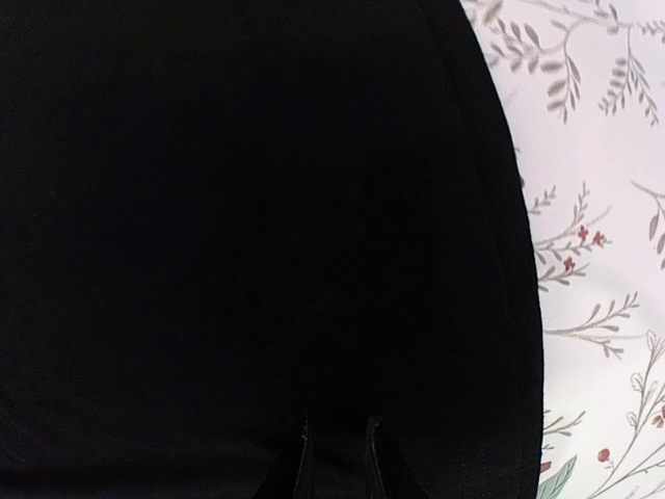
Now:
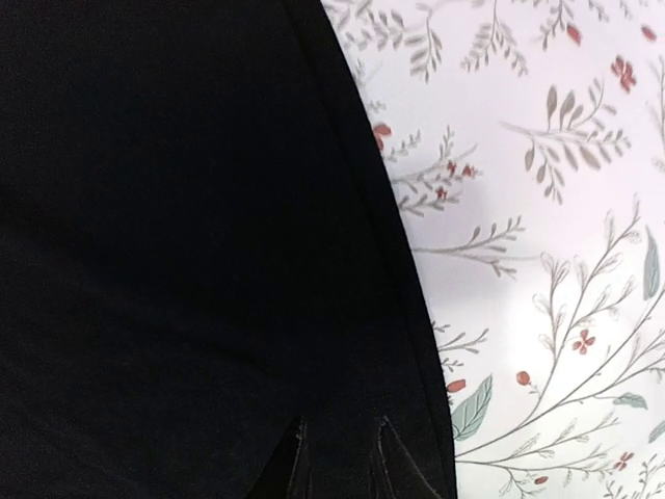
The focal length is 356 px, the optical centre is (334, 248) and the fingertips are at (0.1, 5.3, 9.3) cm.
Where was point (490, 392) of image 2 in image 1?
[571, 471]
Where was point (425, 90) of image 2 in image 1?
[563, 134]
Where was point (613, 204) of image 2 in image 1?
out of view
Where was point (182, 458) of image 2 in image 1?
out of view
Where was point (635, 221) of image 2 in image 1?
out of view
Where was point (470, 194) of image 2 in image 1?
[596, 267]
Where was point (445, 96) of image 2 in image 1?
[582, 143]
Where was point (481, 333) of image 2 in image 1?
[578, 416]
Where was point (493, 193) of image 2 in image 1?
[616, 266]
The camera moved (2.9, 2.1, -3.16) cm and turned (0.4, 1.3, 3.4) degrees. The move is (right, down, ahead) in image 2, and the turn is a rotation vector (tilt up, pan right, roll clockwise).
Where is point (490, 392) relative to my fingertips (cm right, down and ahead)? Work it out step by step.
In image 1: (571, 471)
Lens distortion: too large to triangulate
Depth ≈ 13.0 cm
Right of the camera ≈ 6.5 cm
Down from the camera ≈ 6.0 cm
From the fingertips = (right, down, depth) − fingertips = (6.5, 6.0, 13.0) − (0.1, 5.3, 9.3) = (6.4, 0.7, 3.7) cm
Between the fingers? no
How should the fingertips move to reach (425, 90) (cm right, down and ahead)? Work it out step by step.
In image 1: (563, 134)
Lens distortion: too large to triangulate
Depth ≈ 11.7 cm
Right of the camera ≈ 3.3 cm
Down from the camera ≈ -5.7 cm
From the fingertips = (right, down, depth) − fingertips = (3.3, -5.7, 11.7) − (0.1, 5.3, 9.3) = (3.2, -11.0, 2.4) cm
Between the fingers? no
